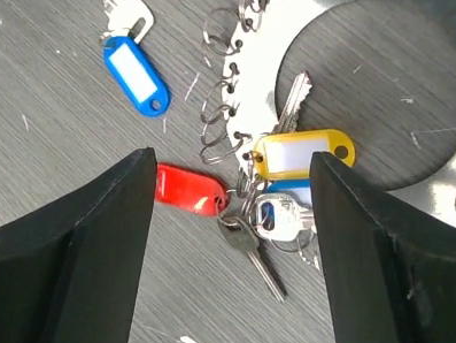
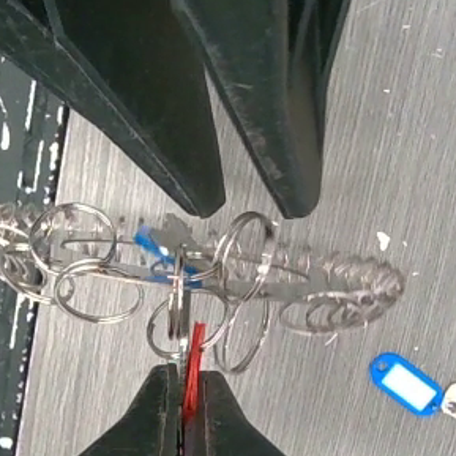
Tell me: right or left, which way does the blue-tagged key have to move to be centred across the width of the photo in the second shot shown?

Left

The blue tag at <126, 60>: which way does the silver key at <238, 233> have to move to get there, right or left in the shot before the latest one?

Left

